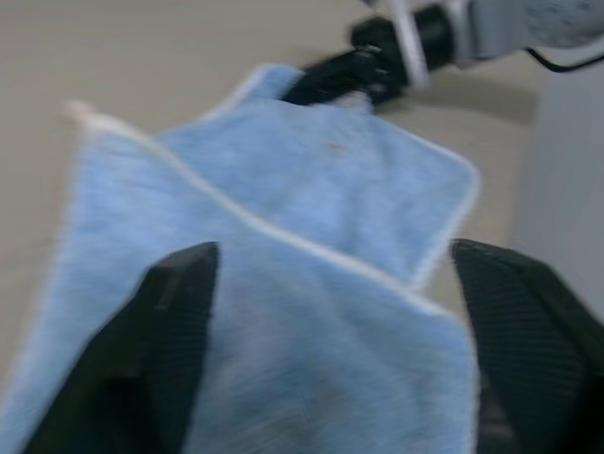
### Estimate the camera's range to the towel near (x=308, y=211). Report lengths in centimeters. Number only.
21.6

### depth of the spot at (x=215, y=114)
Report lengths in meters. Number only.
0.290

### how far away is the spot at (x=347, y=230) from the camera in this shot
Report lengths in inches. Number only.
8.3

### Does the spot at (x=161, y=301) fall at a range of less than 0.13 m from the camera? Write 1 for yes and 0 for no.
1

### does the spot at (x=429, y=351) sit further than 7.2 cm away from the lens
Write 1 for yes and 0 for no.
1

